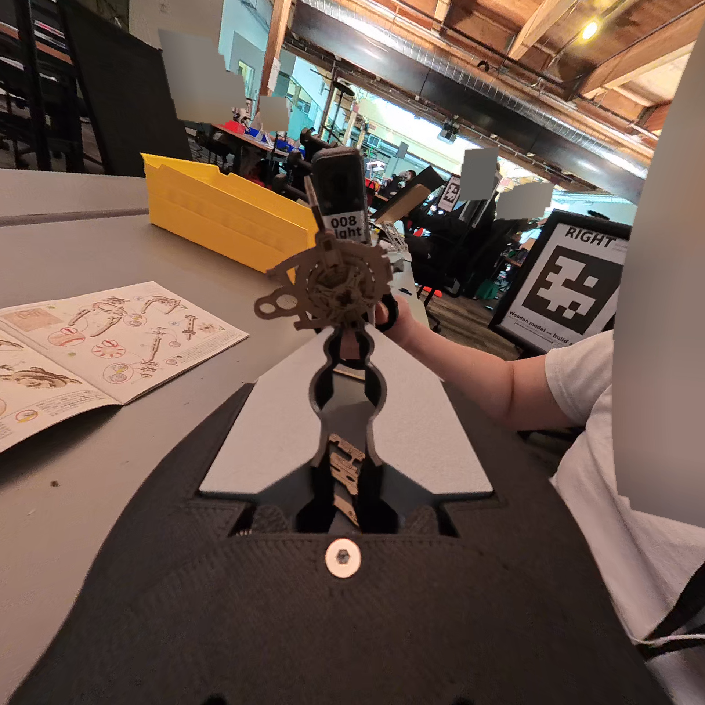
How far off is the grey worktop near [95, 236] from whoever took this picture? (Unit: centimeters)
40.3
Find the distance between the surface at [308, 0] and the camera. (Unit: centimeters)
438.4
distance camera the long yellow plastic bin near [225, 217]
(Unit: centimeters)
47.8
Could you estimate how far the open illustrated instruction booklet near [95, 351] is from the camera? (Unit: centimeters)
24.6
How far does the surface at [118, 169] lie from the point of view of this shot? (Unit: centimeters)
76.2
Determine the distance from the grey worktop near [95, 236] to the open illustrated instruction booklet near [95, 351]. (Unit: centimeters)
25.9
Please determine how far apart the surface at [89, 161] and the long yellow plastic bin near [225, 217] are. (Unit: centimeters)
363.9
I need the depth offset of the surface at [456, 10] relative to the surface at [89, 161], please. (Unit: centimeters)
142.8
